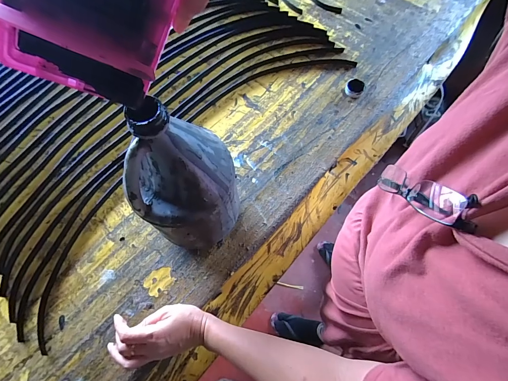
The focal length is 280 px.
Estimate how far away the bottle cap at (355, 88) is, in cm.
61.3
